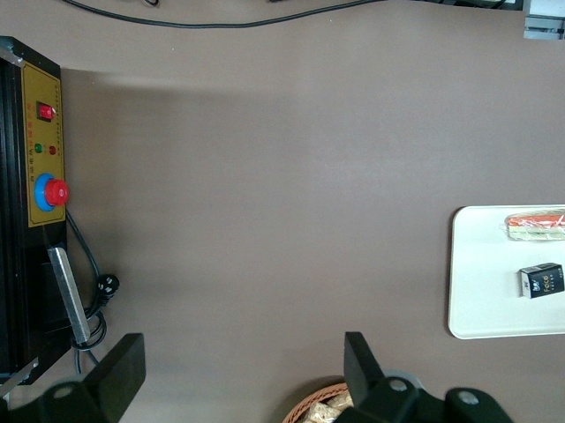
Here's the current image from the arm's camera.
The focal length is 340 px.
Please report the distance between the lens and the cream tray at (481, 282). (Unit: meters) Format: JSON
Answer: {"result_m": 0.63}
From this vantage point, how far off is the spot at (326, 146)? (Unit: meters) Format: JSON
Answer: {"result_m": 0.58}
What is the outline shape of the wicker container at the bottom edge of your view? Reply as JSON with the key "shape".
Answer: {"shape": "round"}
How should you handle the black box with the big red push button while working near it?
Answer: Keep clear of its red button and cables so you don't press or snag them by accident.
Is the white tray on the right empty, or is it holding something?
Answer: It is holding a clear-wrapped item and a small dark box.
